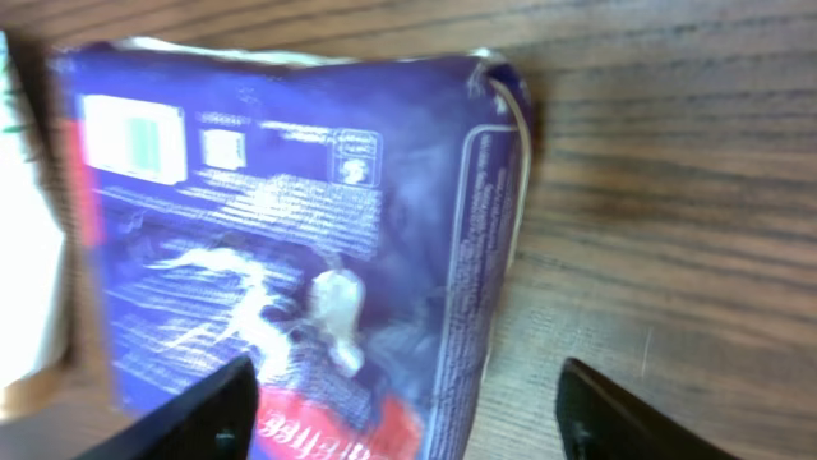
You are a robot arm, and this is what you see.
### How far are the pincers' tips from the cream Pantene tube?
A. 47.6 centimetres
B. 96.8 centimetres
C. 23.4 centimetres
C

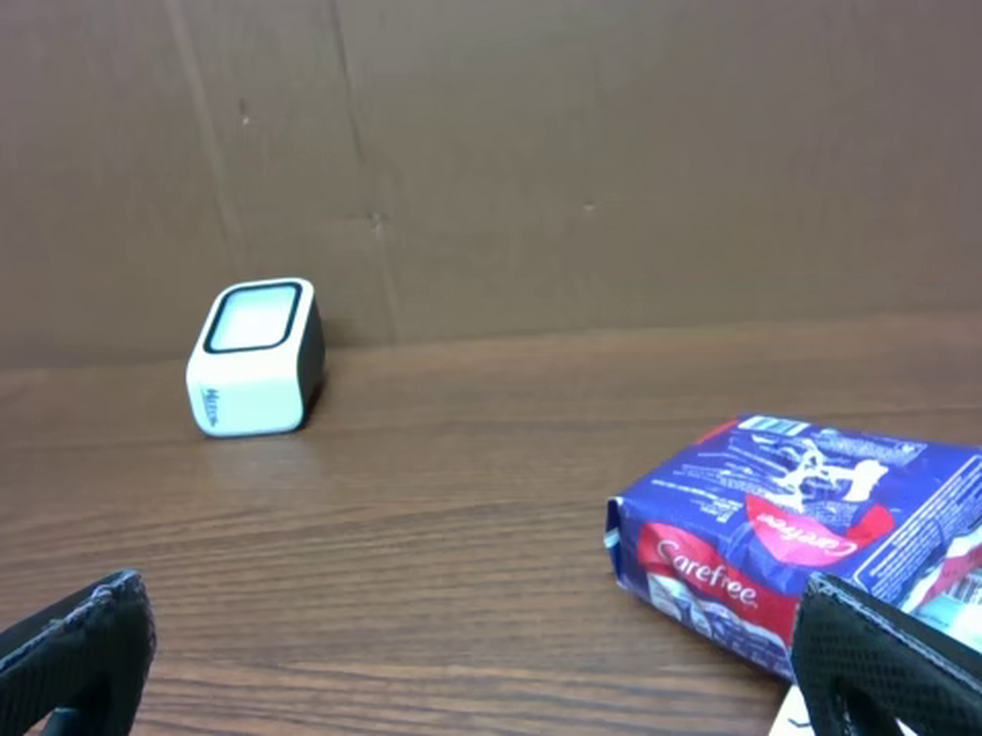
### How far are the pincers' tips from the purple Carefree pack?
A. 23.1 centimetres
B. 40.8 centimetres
A

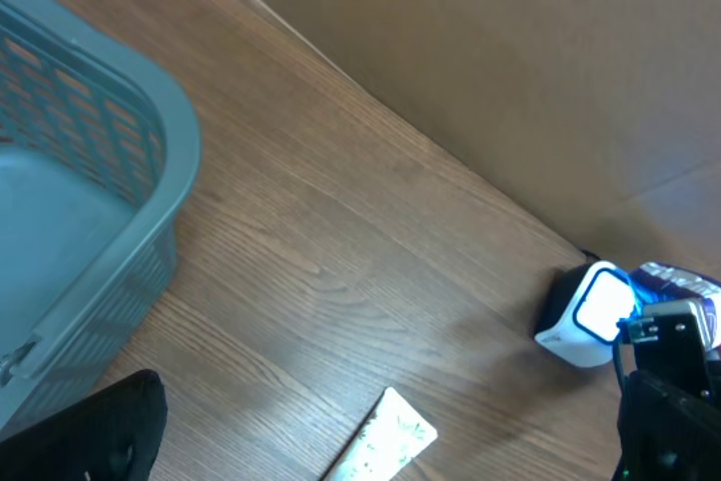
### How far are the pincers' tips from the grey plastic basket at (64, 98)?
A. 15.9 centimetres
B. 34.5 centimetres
B

